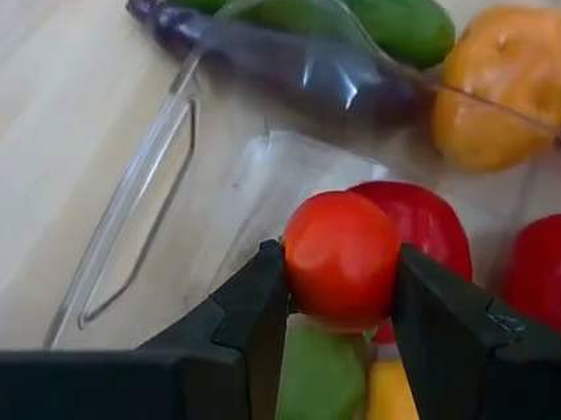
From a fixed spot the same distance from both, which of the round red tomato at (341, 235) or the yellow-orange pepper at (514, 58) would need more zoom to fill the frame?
the round red tomato

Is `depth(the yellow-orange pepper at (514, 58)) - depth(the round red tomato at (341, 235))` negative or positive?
positive

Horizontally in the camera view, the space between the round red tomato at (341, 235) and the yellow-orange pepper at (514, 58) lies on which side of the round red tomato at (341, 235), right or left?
right

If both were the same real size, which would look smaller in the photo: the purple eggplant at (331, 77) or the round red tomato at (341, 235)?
the purple eggplant

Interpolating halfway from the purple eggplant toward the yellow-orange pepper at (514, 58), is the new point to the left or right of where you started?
right

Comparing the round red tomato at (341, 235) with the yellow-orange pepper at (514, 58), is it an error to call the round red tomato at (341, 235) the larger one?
yes

